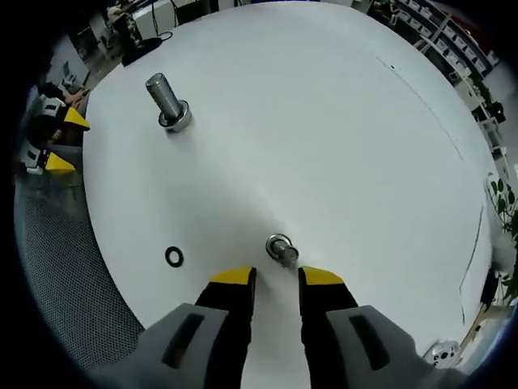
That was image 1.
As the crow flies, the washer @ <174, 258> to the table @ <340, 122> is 21.8 cm.
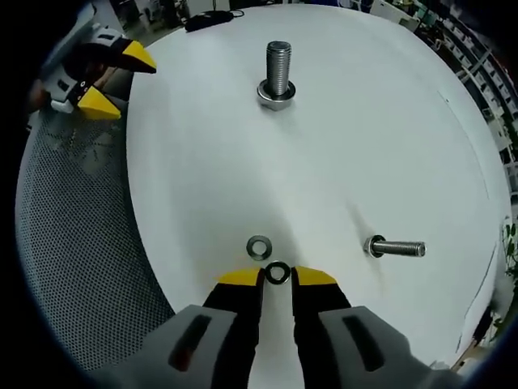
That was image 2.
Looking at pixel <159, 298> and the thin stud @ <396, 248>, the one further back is pixel <159, 298>.
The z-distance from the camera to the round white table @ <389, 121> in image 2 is 15.7 cm.
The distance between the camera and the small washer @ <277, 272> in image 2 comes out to 12.3 cm.
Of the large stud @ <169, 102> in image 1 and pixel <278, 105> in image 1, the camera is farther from pixel <278, 105> in image 1.
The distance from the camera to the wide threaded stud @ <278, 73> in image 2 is 11.7 cm.
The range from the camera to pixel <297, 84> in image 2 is 16.6 cm.
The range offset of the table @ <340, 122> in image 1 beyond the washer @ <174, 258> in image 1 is 4.0 cm.
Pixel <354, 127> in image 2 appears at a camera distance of 15.3 cm.
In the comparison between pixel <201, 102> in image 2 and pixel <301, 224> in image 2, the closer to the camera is pixel <301, 224> in image 2.
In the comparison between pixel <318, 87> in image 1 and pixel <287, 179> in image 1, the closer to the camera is pixel <287, 179> in image 1.
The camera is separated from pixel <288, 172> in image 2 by 14.1 cm.
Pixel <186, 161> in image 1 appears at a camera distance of 15.1 cm.
